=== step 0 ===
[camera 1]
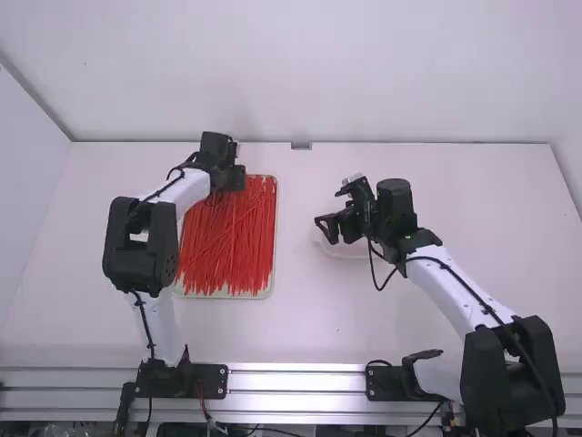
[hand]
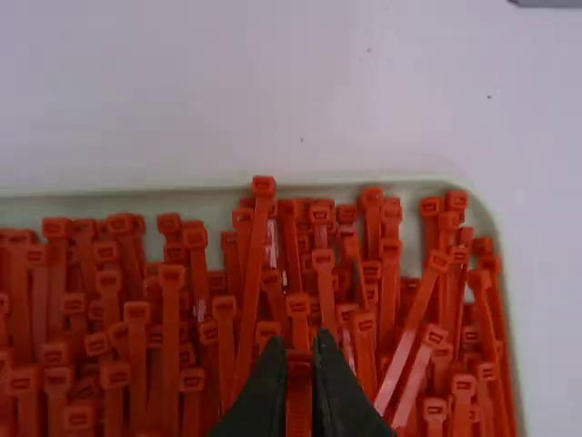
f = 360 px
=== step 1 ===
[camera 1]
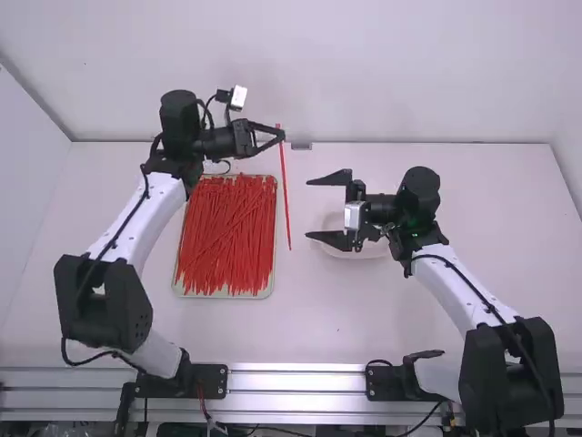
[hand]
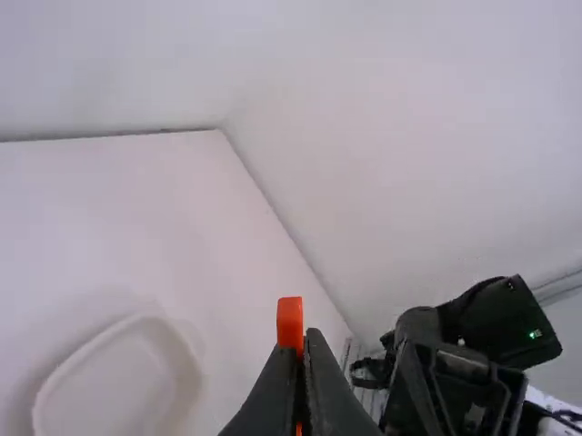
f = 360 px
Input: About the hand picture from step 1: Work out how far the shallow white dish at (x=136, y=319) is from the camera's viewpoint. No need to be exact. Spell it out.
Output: Forty-three centimetres
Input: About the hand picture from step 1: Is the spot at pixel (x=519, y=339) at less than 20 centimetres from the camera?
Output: No
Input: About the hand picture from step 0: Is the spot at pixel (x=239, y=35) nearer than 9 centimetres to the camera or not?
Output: No
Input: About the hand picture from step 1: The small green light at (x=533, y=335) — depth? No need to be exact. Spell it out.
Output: Twenty-seven centimetres
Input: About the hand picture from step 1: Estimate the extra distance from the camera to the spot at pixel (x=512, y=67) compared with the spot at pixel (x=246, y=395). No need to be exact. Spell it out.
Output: Twenty-one centimetres
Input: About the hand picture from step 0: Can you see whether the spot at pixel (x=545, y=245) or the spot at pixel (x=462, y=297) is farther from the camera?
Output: The spot at pixel (x=545, y=245)
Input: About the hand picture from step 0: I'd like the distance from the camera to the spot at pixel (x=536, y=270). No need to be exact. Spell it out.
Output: Eighteen centimetres
